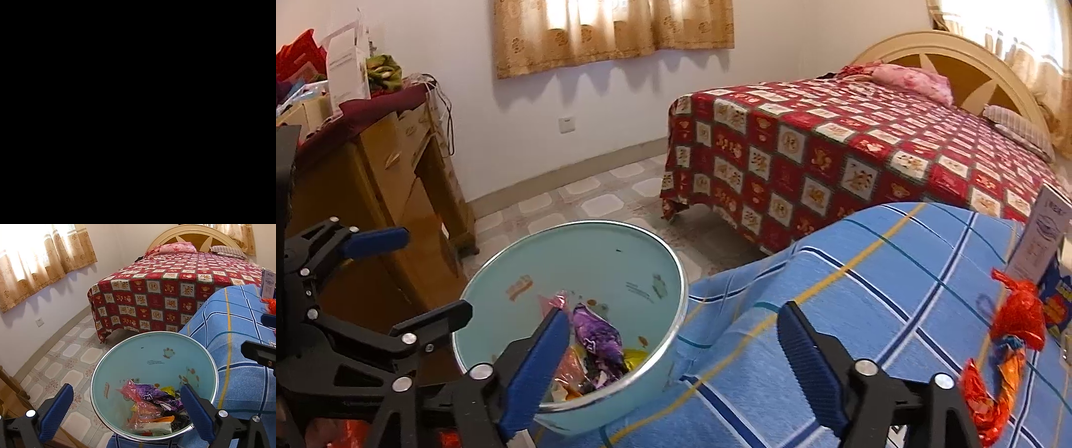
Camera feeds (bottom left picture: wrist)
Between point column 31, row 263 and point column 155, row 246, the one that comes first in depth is point column 31, row 263.
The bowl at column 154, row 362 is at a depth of 34.4 cm.
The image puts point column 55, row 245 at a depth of 115.7 cm.
